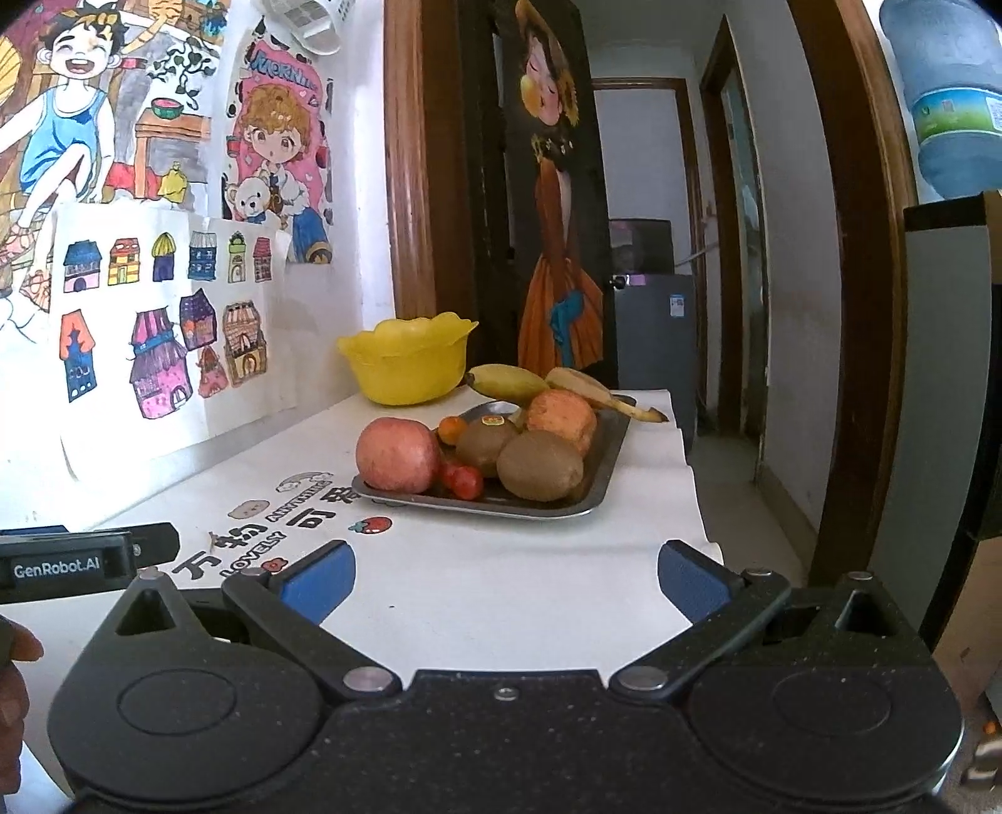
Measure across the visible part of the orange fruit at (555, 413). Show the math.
Real size ~ 5.9 cm
Opposite edges: (532, 401), (593, 433)
Size in the image = sqrt((593 - 532)**2 + (433 - 401)**2) = 69 px
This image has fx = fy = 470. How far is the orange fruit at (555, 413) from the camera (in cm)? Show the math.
Distance = focal length * real size / size in the image = 470 * 5.9 / 69 = 40.2 cm
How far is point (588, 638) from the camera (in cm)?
20.4
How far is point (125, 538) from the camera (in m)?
0.137
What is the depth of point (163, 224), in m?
0.361
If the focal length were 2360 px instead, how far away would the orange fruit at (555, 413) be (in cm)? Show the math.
Distance = focal length * real size / size in the image = 2360 * 5.9 / 69 = 201.8 cm
